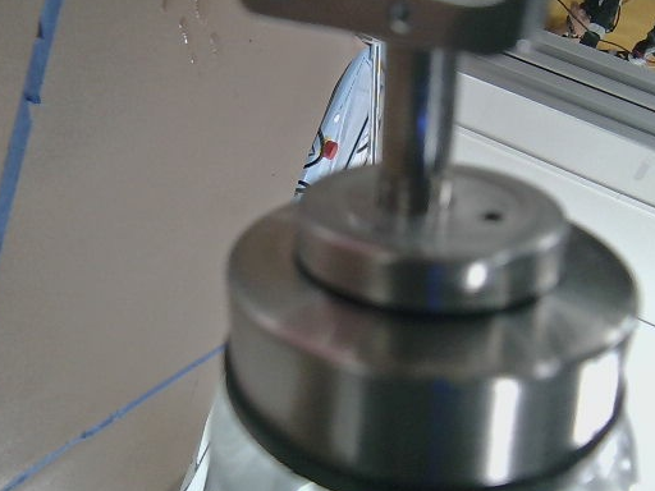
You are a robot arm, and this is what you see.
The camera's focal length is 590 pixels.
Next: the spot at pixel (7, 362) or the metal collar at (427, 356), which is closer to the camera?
The metal collar at (427, 356)
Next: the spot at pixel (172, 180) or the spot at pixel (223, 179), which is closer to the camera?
The spot at pixel (172, 180)
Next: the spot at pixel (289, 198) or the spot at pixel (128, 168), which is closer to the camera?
The spot at pixel (128, 168)
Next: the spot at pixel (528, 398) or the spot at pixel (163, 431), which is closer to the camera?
The spot at pixel (528, 398)
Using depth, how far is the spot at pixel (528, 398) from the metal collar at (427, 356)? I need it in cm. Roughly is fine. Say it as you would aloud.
Three centimetres
